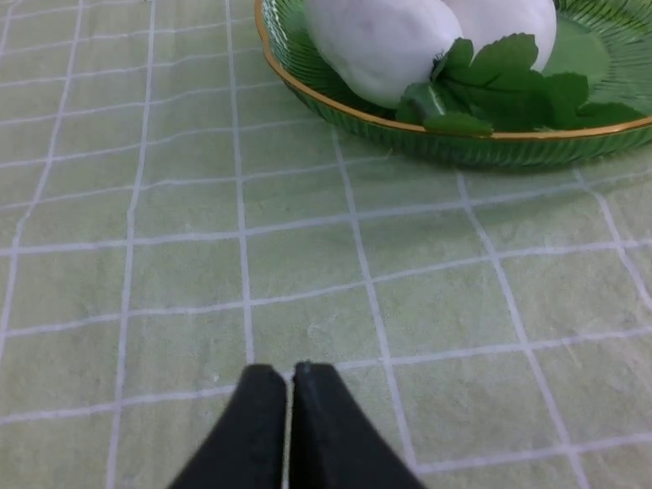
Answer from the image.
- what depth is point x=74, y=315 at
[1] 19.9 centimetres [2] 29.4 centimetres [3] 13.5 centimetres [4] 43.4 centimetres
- [2]
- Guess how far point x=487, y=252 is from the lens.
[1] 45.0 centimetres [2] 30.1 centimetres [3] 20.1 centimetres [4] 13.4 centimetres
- [2]
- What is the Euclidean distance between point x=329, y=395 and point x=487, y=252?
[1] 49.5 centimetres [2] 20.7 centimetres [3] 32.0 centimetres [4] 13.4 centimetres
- [2]
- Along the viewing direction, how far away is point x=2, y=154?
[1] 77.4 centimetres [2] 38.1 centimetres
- [2]
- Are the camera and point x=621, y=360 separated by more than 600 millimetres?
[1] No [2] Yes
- [1]
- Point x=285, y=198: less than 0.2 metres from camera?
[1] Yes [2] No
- [2]
